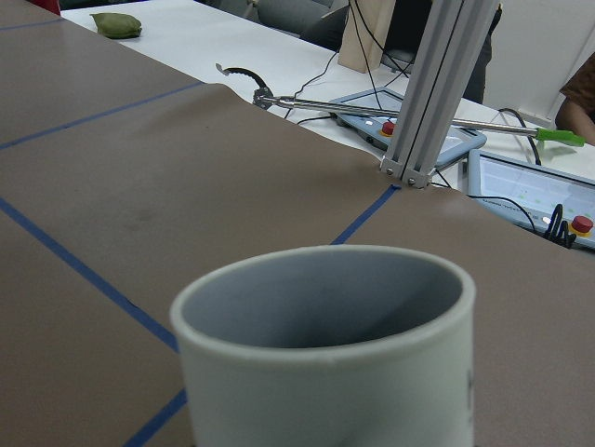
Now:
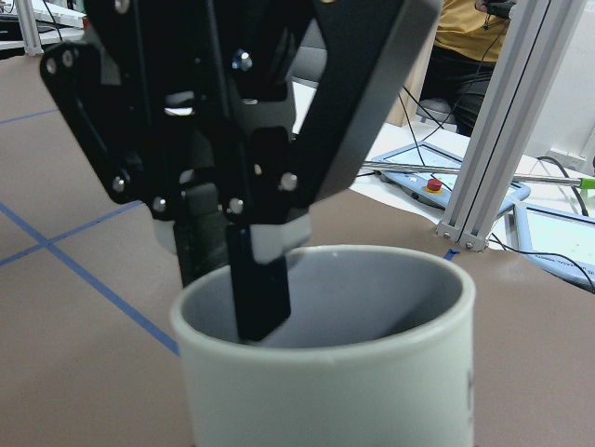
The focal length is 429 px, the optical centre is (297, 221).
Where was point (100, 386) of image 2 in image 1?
out of view
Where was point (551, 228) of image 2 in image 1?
[502, 175]
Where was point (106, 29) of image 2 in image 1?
moved
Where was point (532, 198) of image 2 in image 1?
[487, 147]
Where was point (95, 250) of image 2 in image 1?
[5, 174]
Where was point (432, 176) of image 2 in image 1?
[388, 120]
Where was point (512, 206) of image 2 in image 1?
[466, 153]
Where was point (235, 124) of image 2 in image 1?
out of view
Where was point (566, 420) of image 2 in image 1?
[486, 347]
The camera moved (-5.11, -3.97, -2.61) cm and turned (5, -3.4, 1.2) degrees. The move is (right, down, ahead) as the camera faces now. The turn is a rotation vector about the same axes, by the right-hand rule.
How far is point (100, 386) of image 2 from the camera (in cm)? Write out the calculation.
Match in image 1: out of view, so can't triangulate
Depth by eye: about 38.1 cm
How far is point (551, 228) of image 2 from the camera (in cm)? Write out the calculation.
Match in image 1: (502, 175)
Lens distortion: small
Corrected for the turn = (502, 175) rotated by (-5, 3.4, -1.2) degrees = (532, 207)
Parallax in y = 207 - 228 = -21 px
Pixels from centre = 207 - 221 = -14 px
Depth = (focal length * move down - pixels from centre * move ahead) / parallax = (429 * (-3.97) - (-14) * (-2.61)) / (-21) = (-1703.13 - 36.54) / (-21) = -1739.67 / (-21) = 82.8 cm
